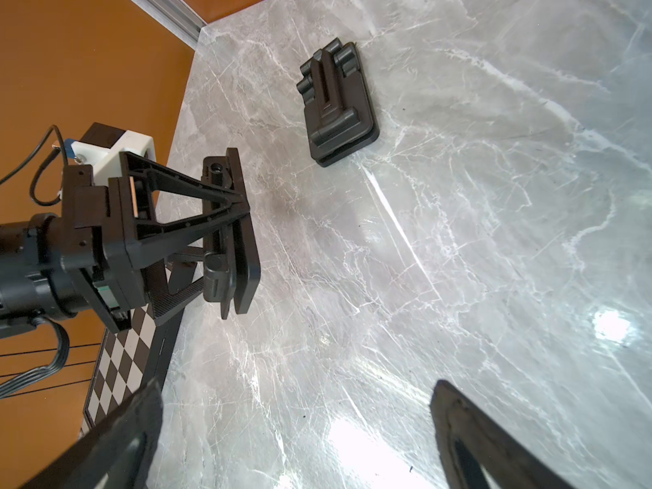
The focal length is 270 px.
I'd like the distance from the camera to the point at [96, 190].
About 135 mm
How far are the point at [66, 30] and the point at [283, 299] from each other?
About 514 mm
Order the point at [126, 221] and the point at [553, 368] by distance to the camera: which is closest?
The point at [126, 221]
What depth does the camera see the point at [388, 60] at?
About 282 mm
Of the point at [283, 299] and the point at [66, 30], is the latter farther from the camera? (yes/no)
Yes
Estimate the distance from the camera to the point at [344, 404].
About 256 mm
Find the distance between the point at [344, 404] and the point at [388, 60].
About 314 mm
